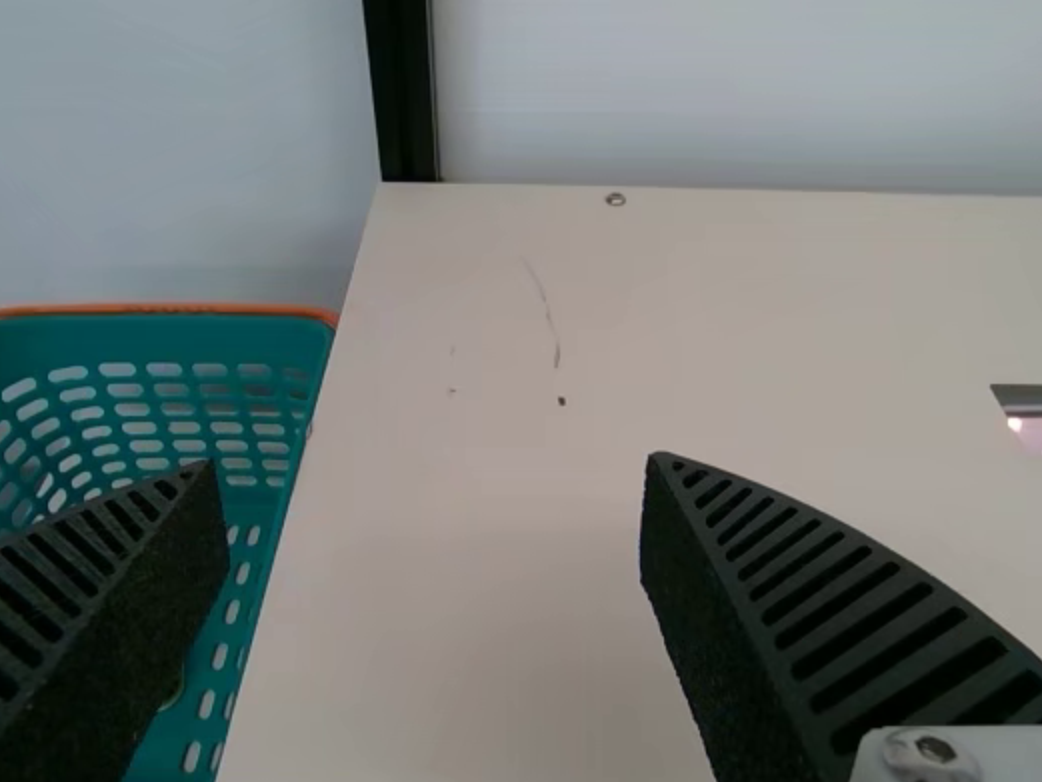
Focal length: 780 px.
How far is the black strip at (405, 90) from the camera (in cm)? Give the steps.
True size ~ 3.8 cm
Endpoints: (373, 92), (433, 89)
Apparent size = sqrt((433 - 373)**2 + (92 - 89)**2) = 60 px
Distance = focal length * true size / apparent size = 780 * 3.8 / 60 = 49.4 cm
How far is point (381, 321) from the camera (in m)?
0.44
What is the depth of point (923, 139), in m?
0.56
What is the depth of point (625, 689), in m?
0.30
